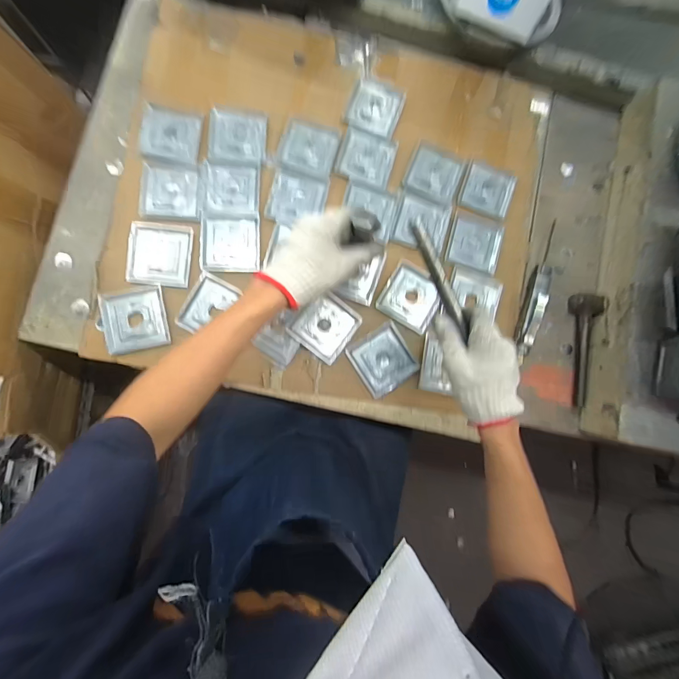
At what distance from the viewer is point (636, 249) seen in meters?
0.548

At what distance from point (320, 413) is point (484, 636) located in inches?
13.34

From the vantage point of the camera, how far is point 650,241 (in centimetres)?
53.8

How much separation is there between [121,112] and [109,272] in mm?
262

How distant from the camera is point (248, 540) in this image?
461 mm

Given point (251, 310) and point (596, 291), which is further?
point (596, 291)

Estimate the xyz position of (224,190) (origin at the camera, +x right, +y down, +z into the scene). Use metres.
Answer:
(-0.186, -0.239, 0.538)

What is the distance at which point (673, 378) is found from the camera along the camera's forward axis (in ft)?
1.551

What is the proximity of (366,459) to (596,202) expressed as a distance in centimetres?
63.9

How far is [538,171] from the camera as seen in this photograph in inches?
24.50

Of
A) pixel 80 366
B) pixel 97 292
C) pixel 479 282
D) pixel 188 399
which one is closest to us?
pixel 188 399

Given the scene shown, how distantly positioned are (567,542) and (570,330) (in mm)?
1283

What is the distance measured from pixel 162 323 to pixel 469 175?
0.568 meters

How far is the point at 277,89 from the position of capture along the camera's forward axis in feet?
1.849

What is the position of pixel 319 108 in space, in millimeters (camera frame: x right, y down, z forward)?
(-34, -395, 572)

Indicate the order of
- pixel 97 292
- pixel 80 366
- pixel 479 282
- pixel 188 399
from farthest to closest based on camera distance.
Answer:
pixel 80 366, pixel 479 282, pixel 97 292, pixel 188 399

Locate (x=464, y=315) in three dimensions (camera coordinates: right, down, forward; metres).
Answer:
(0.153, -0.029, 0.416)

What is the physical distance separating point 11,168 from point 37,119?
0.104 m

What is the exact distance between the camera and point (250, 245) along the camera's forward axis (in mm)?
535

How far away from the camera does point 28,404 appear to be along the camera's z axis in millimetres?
547

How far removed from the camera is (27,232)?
585 mm

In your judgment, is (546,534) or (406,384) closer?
(546,534)

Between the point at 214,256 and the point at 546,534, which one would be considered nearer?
the point at 546,534
